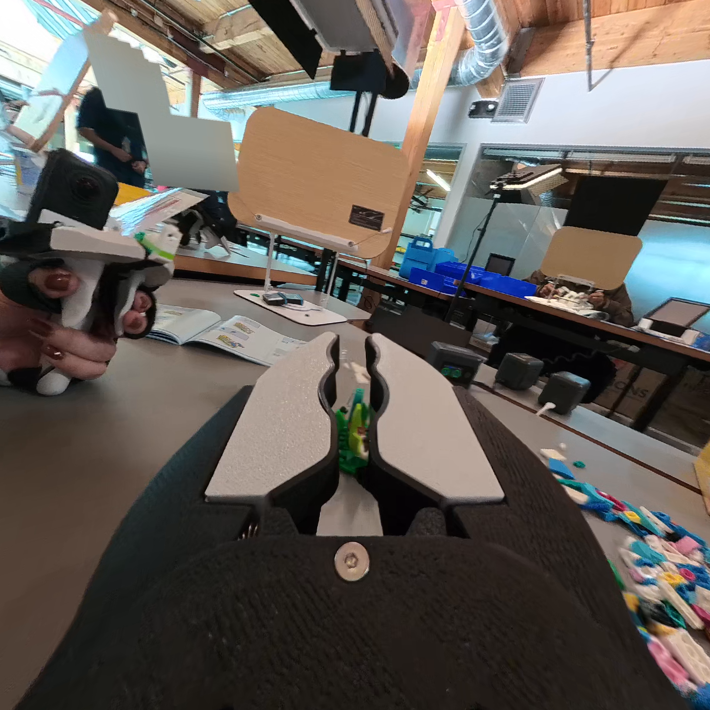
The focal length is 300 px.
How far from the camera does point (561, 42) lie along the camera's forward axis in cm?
297.1

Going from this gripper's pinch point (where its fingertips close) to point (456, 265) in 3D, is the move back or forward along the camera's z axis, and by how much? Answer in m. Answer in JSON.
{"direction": "forward", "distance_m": 2.039}

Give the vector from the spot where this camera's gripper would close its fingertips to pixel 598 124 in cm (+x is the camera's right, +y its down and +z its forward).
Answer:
(240.3, -226.4, 279.1)

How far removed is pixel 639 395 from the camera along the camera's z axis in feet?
9.69

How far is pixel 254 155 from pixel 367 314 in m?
0.44

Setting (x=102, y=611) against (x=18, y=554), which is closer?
(x=102, y=611)

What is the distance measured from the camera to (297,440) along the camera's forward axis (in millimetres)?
76

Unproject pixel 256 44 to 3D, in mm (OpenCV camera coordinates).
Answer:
(-1533, -4804, 4615)

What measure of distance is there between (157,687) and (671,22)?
4.66 m

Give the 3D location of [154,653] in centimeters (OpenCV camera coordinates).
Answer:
(-2.7, 4.1, 4.1)

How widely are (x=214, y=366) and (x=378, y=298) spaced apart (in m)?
2.94

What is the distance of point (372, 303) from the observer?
318.4 centimetres

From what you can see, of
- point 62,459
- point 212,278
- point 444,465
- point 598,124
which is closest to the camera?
point 444,465

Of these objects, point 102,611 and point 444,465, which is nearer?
point 102,611

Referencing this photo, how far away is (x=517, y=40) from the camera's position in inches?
124.88

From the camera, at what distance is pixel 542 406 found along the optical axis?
0.52 meters

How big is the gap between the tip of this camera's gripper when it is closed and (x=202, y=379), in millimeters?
226

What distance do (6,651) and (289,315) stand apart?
20.92 inches

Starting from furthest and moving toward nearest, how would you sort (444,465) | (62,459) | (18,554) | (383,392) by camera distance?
1. (62,459)
2. (18,554)
3. (383,392)
4. (444,465)

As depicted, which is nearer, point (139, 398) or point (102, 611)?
point (102, 611)

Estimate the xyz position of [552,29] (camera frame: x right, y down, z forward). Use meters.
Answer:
(1.989, -3.283, 3.004)

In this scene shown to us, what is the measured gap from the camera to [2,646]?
0.11m

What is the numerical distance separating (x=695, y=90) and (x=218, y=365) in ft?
14.38

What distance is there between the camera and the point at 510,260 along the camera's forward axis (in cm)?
247.1

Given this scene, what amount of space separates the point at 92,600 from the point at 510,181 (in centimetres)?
191.8

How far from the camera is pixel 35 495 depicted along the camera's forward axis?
158 millimetres

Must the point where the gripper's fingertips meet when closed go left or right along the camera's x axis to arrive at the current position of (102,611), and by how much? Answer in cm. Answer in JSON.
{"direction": "left", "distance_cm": 4.0}
